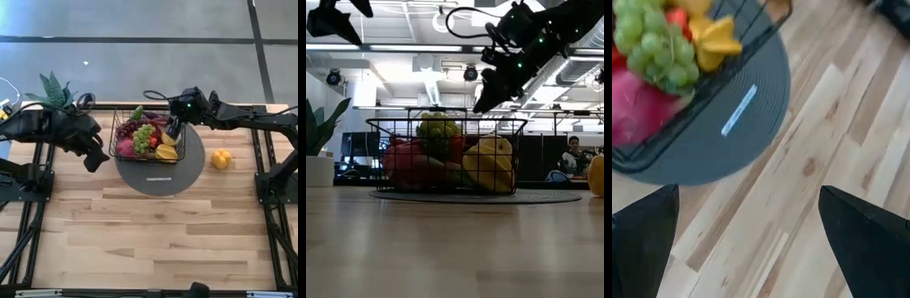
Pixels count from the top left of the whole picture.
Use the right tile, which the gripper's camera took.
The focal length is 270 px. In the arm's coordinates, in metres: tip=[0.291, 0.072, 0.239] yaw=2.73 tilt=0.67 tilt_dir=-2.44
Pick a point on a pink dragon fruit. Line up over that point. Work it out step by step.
Pink dragon fruit: at (625, 112)
Spot straight below the gripper: (672, 210)
Gap right in the picture ≈ -0.063 m
Gap up in the picture ≈ 0.095 m
Picture right, in the arm's axes = (cos(yaw), sin(yaw)) = (cos(2.73), sin(2.73)) = (-0.916, 0.400)
Picture up, in the arm's axes = (-sin(yaw), cos(yaw)) = (-0.400, -0.916)
Move = gap right × picture right + gap up × picture up = -0.063 × (-0.916, 0.400) + 0.095 × (-0.400, -0.916) = (0.020, -0.112) m
Goal = tip + move = (0.291, 0.072) + (0.020, -0.112) = (0.311, -0.040) m
Length of the move = √(0.020² + (-0.112)²) = 0.114 m
Lined up to begin with (within 0.02 m)? 0.114 ≥ 0.02, so no
